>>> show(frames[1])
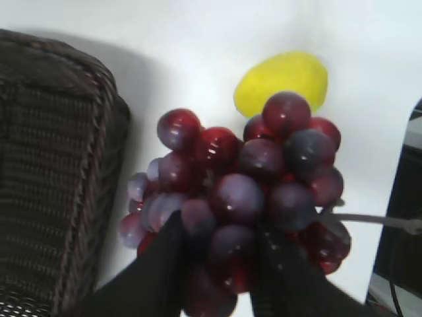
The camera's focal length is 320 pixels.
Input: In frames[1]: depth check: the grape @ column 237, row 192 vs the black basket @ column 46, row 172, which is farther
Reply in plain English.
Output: The more distant is the black basket.
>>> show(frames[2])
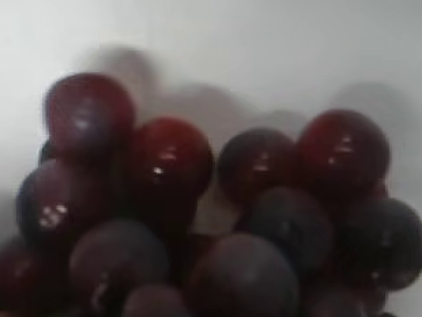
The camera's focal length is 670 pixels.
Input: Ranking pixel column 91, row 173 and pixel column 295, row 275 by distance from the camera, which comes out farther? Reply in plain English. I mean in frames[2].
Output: Pixel column 91, row 173 lies farther out.
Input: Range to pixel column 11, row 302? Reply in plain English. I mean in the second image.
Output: About 0.126 meters.
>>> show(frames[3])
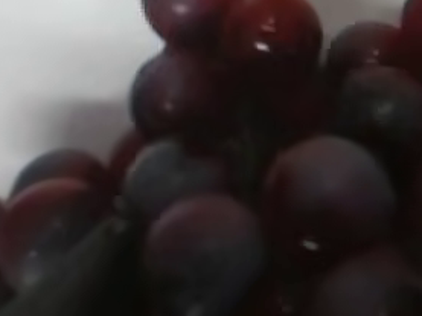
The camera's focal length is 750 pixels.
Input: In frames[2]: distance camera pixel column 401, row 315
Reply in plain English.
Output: Estimated at 0.167 meters.
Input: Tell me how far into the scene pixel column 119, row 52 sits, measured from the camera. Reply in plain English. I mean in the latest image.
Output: Somewhere near 0.165 meters.
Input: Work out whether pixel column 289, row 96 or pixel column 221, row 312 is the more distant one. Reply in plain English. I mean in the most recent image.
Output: Pixel column 289, row 96 is the farther one.
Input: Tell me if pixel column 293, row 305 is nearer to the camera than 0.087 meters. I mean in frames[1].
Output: Yep
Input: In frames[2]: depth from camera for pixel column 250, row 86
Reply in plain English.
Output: I'd estimate 0.155 meters.
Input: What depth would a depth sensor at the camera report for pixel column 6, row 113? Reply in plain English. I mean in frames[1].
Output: 0.391 meters.
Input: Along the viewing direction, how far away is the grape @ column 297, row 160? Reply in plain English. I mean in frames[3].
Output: It's 0.114 meters away.
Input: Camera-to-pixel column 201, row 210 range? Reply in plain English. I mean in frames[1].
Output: Maybe 0.102 meters.
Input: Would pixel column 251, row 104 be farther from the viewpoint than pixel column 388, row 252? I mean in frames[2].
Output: Yep
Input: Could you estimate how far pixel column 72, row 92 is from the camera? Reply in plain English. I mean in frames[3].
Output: Pixel column 72, row 92 sits about 0.170 meters away.
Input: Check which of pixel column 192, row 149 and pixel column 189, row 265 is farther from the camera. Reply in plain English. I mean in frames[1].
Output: It would be pixel column 192, row 149.
